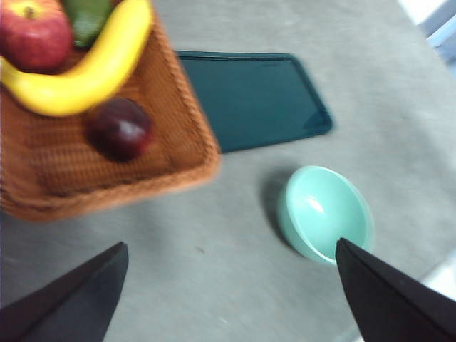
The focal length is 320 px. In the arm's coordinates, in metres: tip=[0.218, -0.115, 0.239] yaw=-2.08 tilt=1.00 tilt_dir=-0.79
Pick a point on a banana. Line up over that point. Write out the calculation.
Banana: pixel (89, 68)
Where the gripper would land: (137, 328)
Gap right in the image ≈ -0.095 m
Gap up in the image ≈ 0.225 m
Image right, in the arm's axes = (cos(yaw), sin(yaw)) = (cos(-2.08), sin(-2.08)) = (-0.487, -0.873)
Image up, in the arm's axes = (-sin(yaw), cos(yaw)) = (0.873, -0.487)
Move = gap right × image right + gap up × image up = -0.095 × (-0.487, -0.873) + 0.225 × (0.873, -0.487) = (0.243, -0.027) m
Goal = tip + move = (0.218, -0.115) + (0.243, -0.027) = (0.461, -0.142) m
Distance to move = √(0.243² + (-0.027)²) = 0.244 m
Lined up already (within 0.02 m)? 0.244 ≥ 0.02, so no
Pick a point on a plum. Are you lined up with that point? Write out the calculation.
Plum: pixel (120, 128)
Where the gripper would land: (137, 328)
Gap right in the image ≈ -0.054 m
Gap up in the image ≈ 0.156 m
Image right, in the arm's axes = (cos(yaw), sin(yaw)) = (cos(-2.08), sin(-2.08)) = (-0.487, -0.873)
Image up, in the arm's axes = (-sin(yaw), cos(yaw)) = (0.873, -0.487)
Move = gap right × image right + gap up × image up = -0.054 × (-0.487, -0.873) + 0.156 × (0.873, -0.487) = (0.162, -0.029) m
Goal = tip + move = (0.218, -0.115) + (0.162, -0.029) = (0.380, -0.144) m
Distance to move = √(0.162² + (-0.029)²) = 0.165 m
Lined up (within 0.02 m)? 0.165 ≥ 0.02, so no
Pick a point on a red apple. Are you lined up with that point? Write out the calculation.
Red apple: pixel (35, 34)
Where the gripper would land: (137, 328)
Gap right in the image ≈ -0.142 m
Gap up in the image ≈ 0.221 m
Image right, in the arm's axes = (cos(yaw), sin(yaw)) = (cos(-2.08), sin(-2.08)) = (-0.487, -0.873)
Image up, in the arm's axes = (-sin(yaw), cos(yaw)) = (0.873, -0.487)
Move = gap right × image right + gap up × image up = -0.142 × (-0.487, -0.873) + 0.221 × (0.873, -0.487) = (0.262, 0.016) m
Goal = tip + move = (0.218, -0.115) + (0.262, 0.016) = (0.480, -0.099) m
Distance to move = √(0.262² + 0.016²) = 0.262 m
Lined up (within 0.02 m)? 0.262 ≥ 0.02, so no
